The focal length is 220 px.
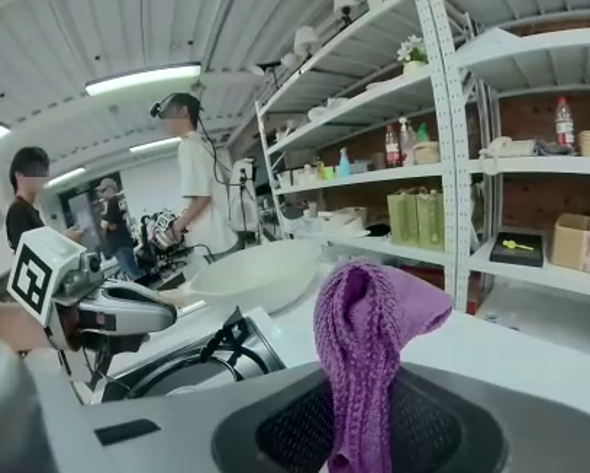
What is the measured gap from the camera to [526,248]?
1.979 ft

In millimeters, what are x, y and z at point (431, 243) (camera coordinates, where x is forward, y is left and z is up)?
(944, -666, -25)

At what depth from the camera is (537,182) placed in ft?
2.467

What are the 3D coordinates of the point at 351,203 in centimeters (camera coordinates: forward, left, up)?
(232.1, -59.8, 36.1)

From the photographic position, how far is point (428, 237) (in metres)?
0.948

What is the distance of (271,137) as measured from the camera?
8.055 feet

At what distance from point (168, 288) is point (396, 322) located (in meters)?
1.652

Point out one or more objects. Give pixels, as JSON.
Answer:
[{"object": "pan support", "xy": [219, 334]}]

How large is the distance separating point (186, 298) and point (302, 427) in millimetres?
433

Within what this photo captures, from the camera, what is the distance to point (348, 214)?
169.9cm

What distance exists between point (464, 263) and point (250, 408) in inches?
40.71

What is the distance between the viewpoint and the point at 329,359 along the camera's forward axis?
8.2 cm

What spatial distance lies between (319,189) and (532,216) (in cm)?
223.6

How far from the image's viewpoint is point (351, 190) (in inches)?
89.24

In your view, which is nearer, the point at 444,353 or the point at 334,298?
the point at 334,298

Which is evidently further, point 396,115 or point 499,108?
point 396,115

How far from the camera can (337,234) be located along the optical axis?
1.654m

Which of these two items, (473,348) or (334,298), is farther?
(473,348)
